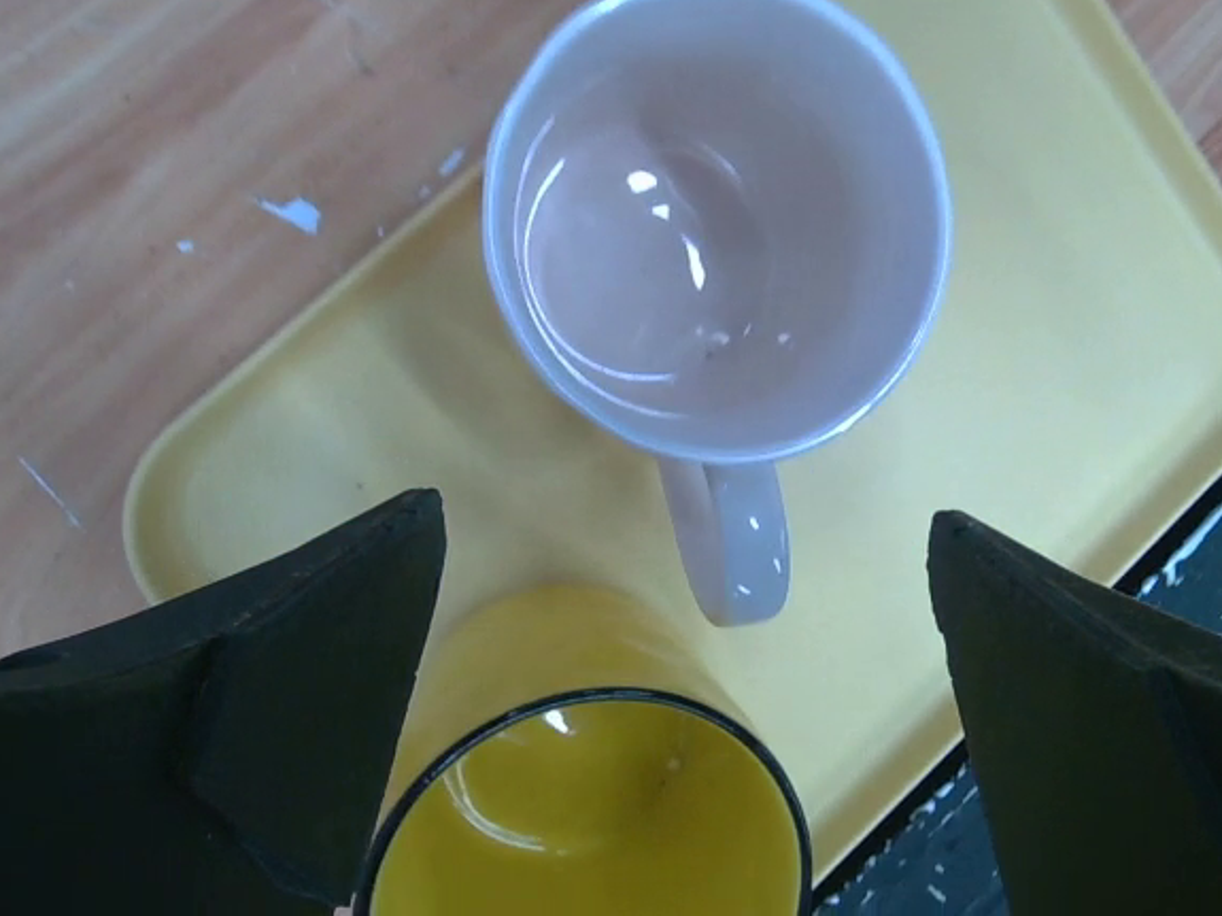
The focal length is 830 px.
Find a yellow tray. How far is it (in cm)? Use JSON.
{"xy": [1110, 353], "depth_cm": 26.8}
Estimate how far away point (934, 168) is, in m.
0.153
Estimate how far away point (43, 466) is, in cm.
20.7
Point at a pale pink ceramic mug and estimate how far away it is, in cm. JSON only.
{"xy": [719, 213], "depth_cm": 23.1}
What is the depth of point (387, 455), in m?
0.222
